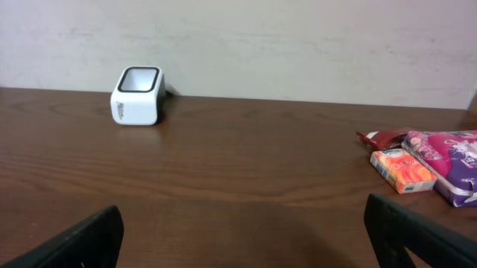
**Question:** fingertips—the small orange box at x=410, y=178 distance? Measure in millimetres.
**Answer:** 346 mm

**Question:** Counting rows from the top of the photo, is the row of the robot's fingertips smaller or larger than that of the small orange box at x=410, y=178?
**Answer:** larger

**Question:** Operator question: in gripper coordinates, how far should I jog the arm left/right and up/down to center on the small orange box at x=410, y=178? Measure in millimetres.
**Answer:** right: 244 mm, down: 127 mm

